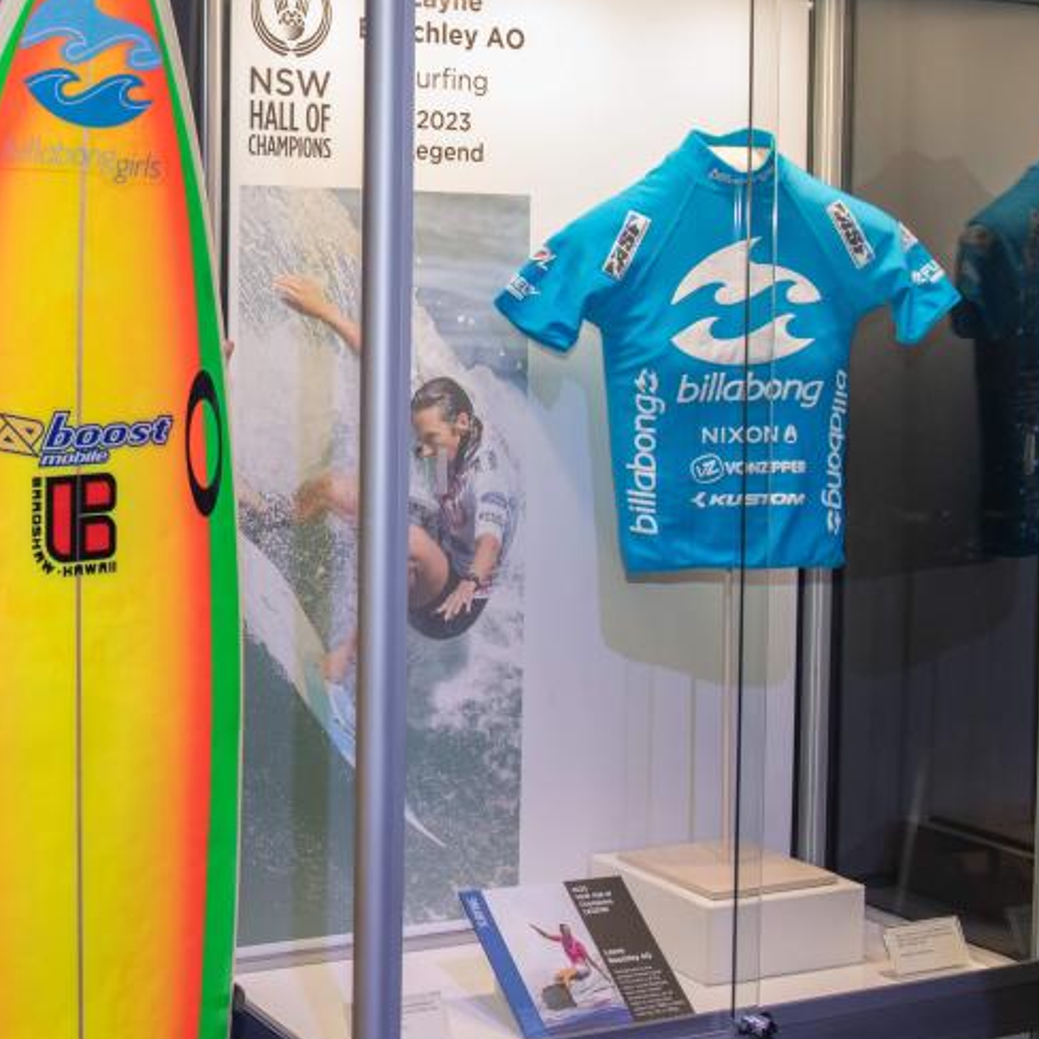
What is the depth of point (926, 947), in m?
2.47
